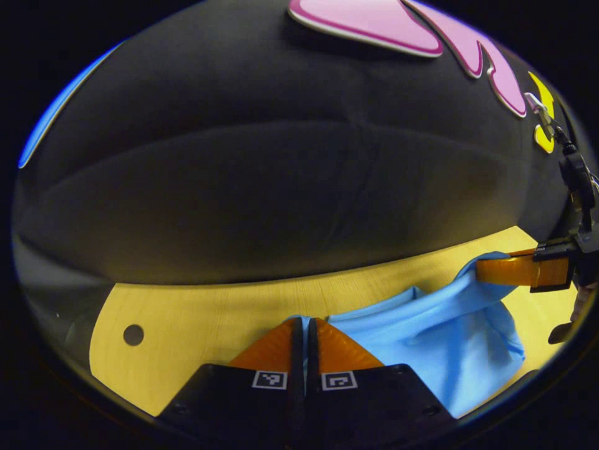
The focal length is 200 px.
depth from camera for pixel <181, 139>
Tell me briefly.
Roughly 96 mm from the viewpoint.
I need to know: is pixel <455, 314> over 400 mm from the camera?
Nope
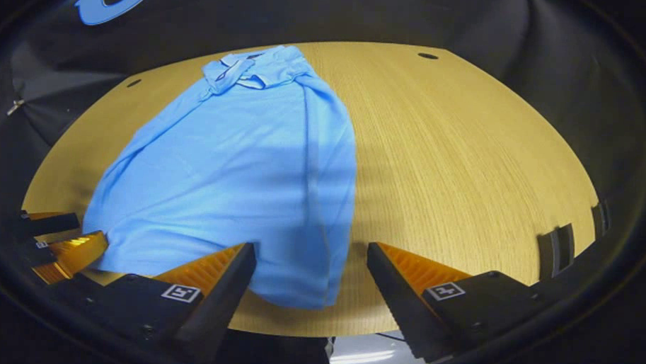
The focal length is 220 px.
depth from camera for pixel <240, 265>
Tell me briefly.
Roughly 117 mm from the viewpoint.
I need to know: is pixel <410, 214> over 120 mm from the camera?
Yep
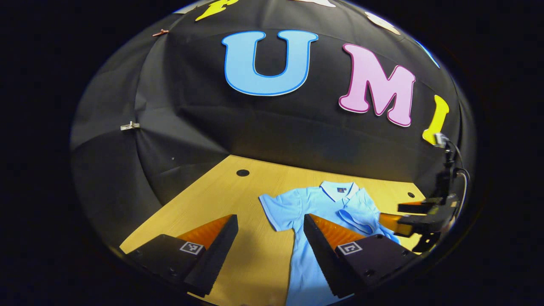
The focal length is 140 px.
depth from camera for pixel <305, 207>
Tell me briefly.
Roughly 383 mm from the viewpoint.
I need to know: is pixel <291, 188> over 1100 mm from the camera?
Nope
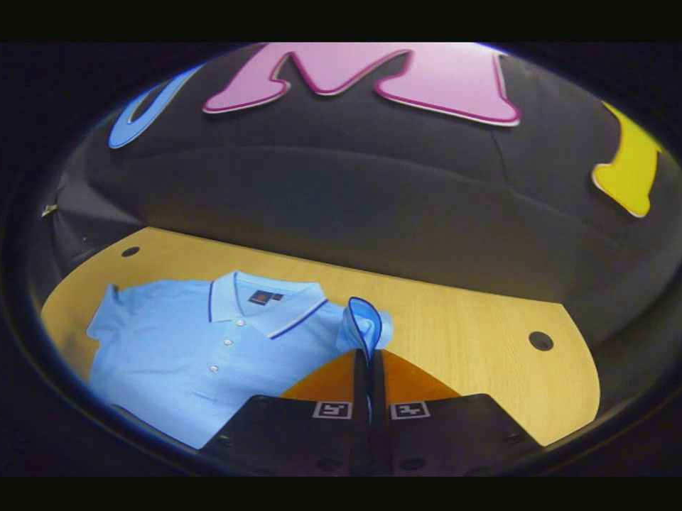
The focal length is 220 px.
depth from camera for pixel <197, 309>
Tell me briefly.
Roughly 251 mm from the viewpoint.
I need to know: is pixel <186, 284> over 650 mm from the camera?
Nope
